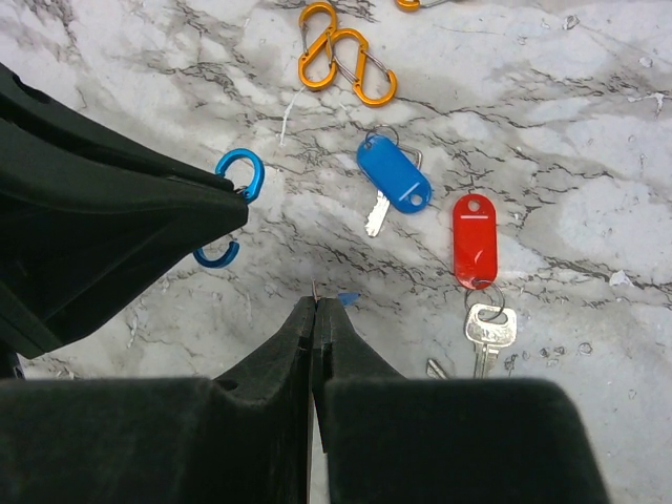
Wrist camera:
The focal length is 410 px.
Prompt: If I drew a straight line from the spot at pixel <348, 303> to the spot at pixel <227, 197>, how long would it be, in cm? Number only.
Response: 9.6

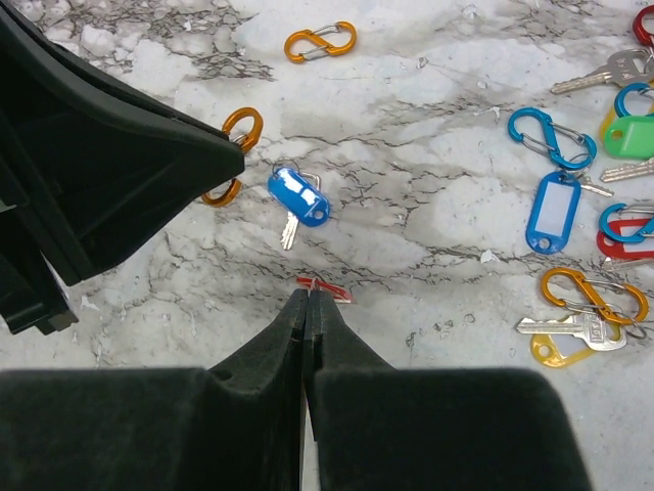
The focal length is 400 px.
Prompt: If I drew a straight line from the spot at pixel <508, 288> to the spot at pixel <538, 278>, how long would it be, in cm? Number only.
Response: 1.7

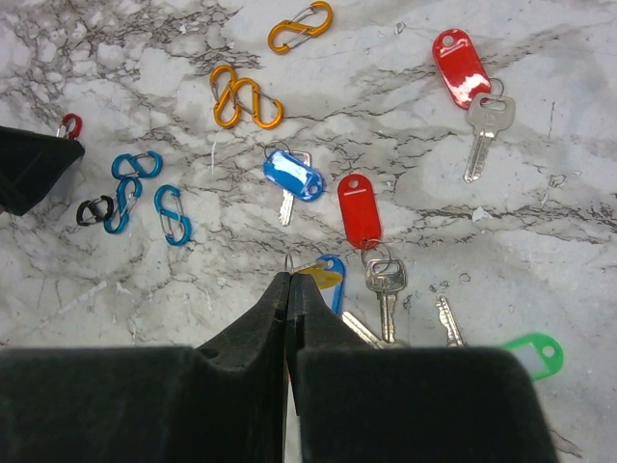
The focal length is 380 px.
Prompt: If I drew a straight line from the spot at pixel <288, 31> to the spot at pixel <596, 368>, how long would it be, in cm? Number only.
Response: 28.4

